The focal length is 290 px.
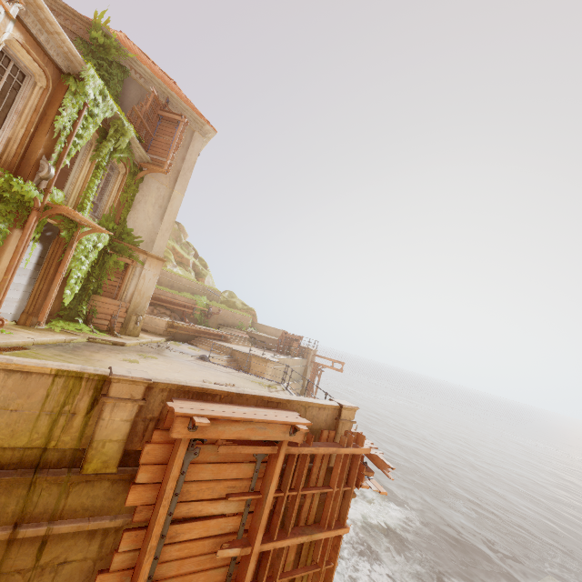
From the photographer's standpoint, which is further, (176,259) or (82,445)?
(176,259)

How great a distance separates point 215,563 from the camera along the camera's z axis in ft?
17.9

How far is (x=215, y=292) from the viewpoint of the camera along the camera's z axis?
28.4 metres

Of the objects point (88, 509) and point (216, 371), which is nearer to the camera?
point (88, 509)

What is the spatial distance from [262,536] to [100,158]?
1411cm

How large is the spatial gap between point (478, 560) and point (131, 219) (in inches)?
1135

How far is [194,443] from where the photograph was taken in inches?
202

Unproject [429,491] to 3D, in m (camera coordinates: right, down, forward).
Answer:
(12.73, 18.41, 26.72)

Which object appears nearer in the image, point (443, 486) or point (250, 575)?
point (250, 575)

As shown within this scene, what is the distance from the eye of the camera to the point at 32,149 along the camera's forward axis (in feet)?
29.8

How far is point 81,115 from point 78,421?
412 inches

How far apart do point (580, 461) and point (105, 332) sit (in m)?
104

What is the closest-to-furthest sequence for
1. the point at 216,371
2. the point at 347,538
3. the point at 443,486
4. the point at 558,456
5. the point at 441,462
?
the point at 216,371
the point at 347,538
the point at 443,486
the point at 441,462
the point at 558,456

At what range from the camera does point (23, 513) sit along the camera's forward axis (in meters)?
4.02

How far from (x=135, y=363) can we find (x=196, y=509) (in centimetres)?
690

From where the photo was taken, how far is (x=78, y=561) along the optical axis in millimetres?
4395

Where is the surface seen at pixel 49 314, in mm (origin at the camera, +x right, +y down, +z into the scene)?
(-10267, 986, 12375)

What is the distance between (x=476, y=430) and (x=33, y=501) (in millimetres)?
90209

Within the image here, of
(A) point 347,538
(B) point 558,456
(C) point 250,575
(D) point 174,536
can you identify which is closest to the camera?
(D) point 174,536

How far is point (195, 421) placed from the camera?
439cm

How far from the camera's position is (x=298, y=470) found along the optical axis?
644cm

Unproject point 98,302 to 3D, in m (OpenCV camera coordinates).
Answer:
(-9.38, 0.55, 14.19)

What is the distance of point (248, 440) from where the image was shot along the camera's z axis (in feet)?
18.9
